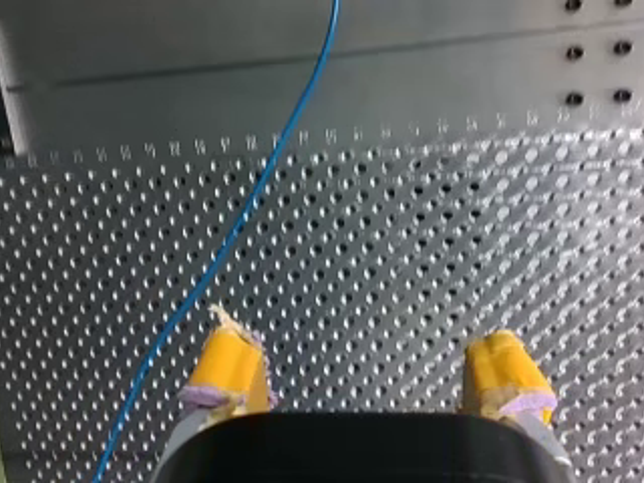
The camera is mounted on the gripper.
- Give me the range from the camera to the spot at pixel (101, 353).
- 52.1 centimeters.
- Give me the range from the camera to the spot at pixel (488, 314).
- 44.4 centimeters.
- Give me the range from the camera to the spot at pixel (419, 288).
- 45.0 centimeters.
- Give me the range from the camera to the spot at pixel (582, 439).
- 45.2 centimeters.
- Give me the range from the camera to the spot at pixel (147, 61).
- 45.3 centimeters.
